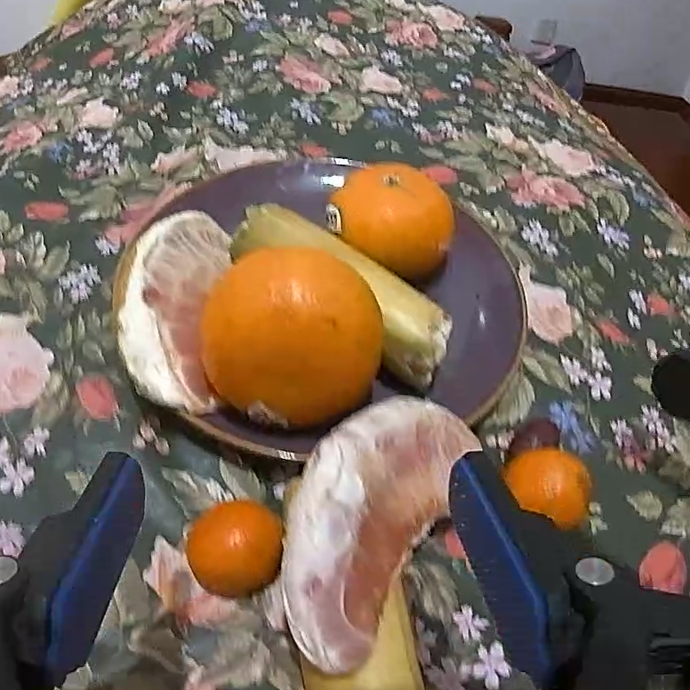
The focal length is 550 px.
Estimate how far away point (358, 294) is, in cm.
18.7
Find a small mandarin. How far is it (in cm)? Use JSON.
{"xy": [235, 545], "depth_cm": 16.6}
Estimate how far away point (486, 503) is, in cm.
9.4
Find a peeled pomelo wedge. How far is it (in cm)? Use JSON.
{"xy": [370, 531], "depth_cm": 14.6}
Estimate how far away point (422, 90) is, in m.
0.45
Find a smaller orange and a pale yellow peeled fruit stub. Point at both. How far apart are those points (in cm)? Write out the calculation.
Smaller orange: pixel (394, 218), depth ≈ 24.8 cm
Pale yellow peeled fruit stub: pixel (405, 321), depth ≈ 21.8 cm
Gap across the image ≈ 4.8 cm
Depth gap = 24.8 − 21.8 = 3.0 cm
Total distance = √(gap across the image² + depth gap²) = √(4.8² + 3.0²) = 5.7 cm
